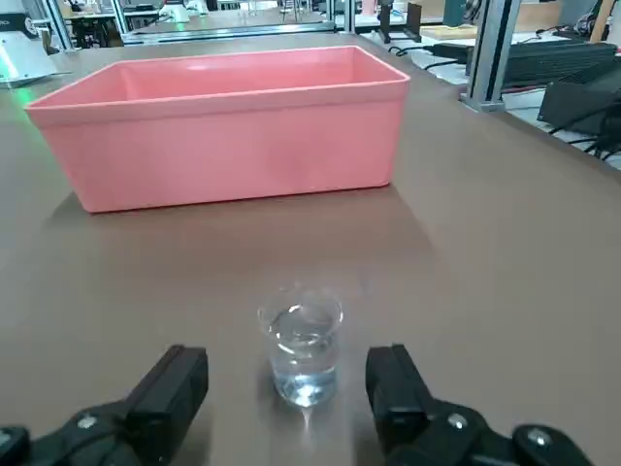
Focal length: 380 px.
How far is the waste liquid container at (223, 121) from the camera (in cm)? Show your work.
True size: about 30.1 cm
Edge pixels: (48, 143), (402, 109)
Apparent size = sqrt((402 - 48)^2 + (143 - 109)^2) = 356 px
Distance from the camera = focal length * true size / apparent size = 380 * 30.1 / 356 = 32.1 cm
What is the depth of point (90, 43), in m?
4.758
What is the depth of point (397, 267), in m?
0.271
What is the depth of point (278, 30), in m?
2.063
